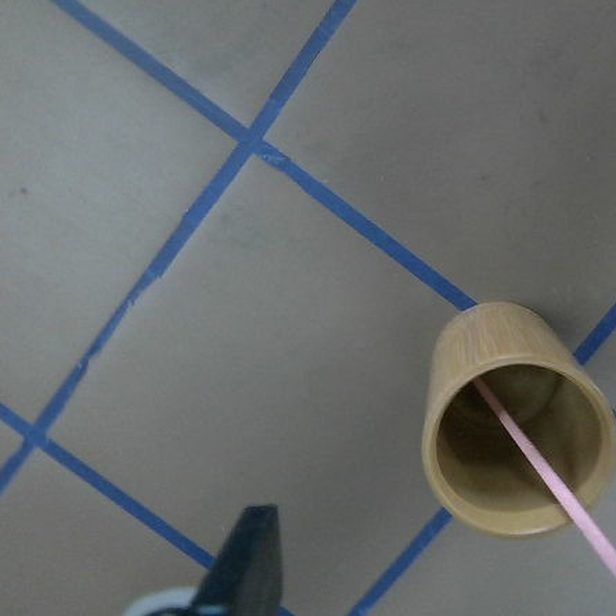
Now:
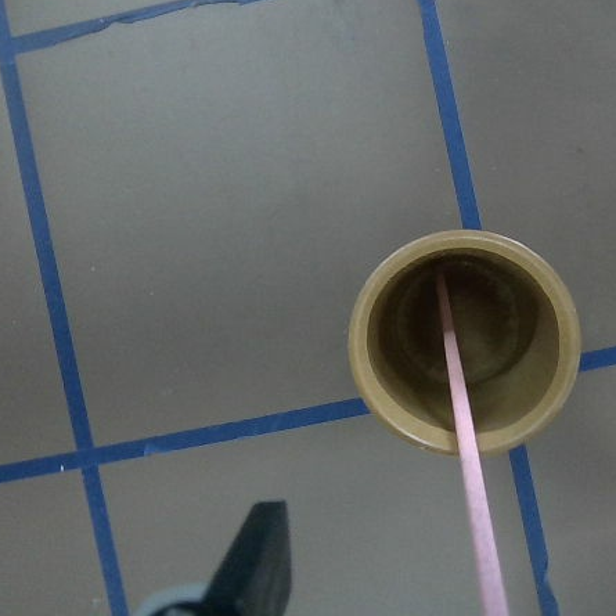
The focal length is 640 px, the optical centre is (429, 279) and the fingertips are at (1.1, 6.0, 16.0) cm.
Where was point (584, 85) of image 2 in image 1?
[448, 127]
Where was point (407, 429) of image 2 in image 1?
[528, 527]
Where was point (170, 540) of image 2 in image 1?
out of view
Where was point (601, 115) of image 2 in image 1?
[478, 139]
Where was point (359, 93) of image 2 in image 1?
[296, 269]
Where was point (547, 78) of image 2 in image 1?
[416, 145]
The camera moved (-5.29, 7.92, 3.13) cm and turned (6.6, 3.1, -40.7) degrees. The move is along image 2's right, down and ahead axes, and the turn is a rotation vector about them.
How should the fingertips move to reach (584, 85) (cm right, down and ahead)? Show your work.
Match in image 1: (448, 127)
Lens distortion: small
Without the rotation = (448, 127) rotated by (-6.6, -3.1, 40.7) degrees = (484, 234)
Shift in y = 234 − 85 = 149 px
Pixels from centre = 234 − 279 = -45 px
Depth = (focal length × move down − pixels from centre × move ahead) ÷ shift = (640 × 7.92 − (-45) × 3.13) ÷ 149 = (5068.8 − (-140.85)) ÷ 149 = 5209.65 ÷ 149 = 35.0 cm
Right of the camera = (x − centre x) × depth ÷ focal length = (584 − 429) × 35.0 ÷ 640 = 8.5 cm
Down from the camera = (y − centre y) × depth ÷ focal length = (85 − 279) × 35.0 ÷ 640 = -10.6 cm
Offset = (right, down, depth) − fingertips = (8.5, -10.6, 35.0) − (1.1, 6.0, 16.0) = (7.4, -16.6, 19.0) cm
Would the fingertips close on that exact spot? no
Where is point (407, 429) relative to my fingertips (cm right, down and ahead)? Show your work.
Match in image 1: (528, 527)
Lens distortion: small
Without the rotation = (528, 527) rotated by (-6.6, -3.1, 40.7) degrees = (279, 603)
Shift in y = 603 − 429 = 174 px
Pixels from centre = 603 − 279 = 324 px
Depth = (focal length × move down − pixels from centre × move ahead) ÷ shift = (640 × 7.92 − 324 × 3.13) ÷ 174 = (5068.8 − 1014.12) ÷ 174 = 4054.68 ÷ 174 = 23.3 cm
Right of the camera = (x − centre x) × depth ÷ focal length = (407 − 429) × 23.3 ÷ 640 = -0.8 cm
Down from the camera = (y − centre y) × depth ÷ focal length = (429 − 279) × 23.3 ÷ 640 = 5.5 cm
Offset = (right, down, depth) − fingertips = (-0.8, 5.5, 23.3) − (1.1, 6.0, 16.0) = (-1.9, -0.5, 7.3) cm
Would the fingertips close on that exact spot? no
